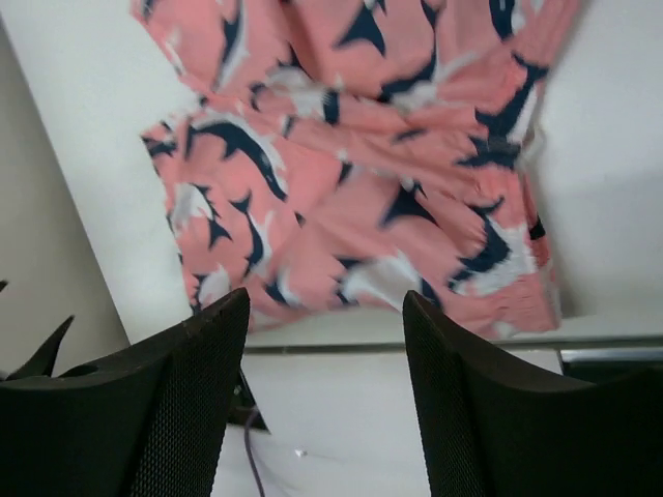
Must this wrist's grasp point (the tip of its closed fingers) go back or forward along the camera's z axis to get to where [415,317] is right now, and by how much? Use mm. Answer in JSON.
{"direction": "back", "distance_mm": 30}

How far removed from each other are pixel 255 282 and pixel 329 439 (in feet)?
0.741

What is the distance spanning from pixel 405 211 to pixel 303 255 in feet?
0.361

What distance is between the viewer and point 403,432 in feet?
1.467

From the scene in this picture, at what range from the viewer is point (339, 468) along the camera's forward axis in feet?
1.733

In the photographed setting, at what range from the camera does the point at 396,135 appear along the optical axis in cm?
33.6

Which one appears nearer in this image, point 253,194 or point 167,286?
point 253,194

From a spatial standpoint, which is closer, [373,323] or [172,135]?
[373,323]

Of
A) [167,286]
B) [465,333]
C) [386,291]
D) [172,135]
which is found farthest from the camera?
[167,286]

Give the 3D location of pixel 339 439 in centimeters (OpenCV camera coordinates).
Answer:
(-0.2, 24.5, 51.2)

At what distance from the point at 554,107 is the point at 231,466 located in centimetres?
70.1

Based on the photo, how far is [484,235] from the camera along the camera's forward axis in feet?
1.043

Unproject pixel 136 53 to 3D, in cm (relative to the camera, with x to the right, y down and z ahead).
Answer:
(-26.3, -24.7, 51.6)

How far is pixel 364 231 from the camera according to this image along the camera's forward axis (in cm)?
36.3

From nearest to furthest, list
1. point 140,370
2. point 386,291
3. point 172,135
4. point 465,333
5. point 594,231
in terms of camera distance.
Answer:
point 140,370 → point 465,333 → point 594,231 → point 386,291 → point 172,135

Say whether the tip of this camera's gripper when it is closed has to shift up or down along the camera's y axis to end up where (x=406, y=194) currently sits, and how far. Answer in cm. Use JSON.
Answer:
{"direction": "up", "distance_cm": 6.2}

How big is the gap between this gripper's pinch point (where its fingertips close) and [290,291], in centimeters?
25.5

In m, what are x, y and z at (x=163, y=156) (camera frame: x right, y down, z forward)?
(-0.239, -0.119, 0.544)

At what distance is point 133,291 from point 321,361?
1.311 feet

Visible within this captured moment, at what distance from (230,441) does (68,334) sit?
37.7cm

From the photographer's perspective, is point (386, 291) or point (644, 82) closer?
point (644, 82)

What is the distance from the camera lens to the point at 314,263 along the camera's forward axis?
385mm

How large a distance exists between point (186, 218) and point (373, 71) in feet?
1.093

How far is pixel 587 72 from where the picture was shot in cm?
27.0

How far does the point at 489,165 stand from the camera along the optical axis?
0.999 feet

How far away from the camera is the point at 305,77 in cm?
36.6

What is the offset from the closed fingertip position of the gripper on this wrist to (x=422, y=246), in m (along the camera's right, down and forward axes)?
(0.073, -0.018, 0.188)
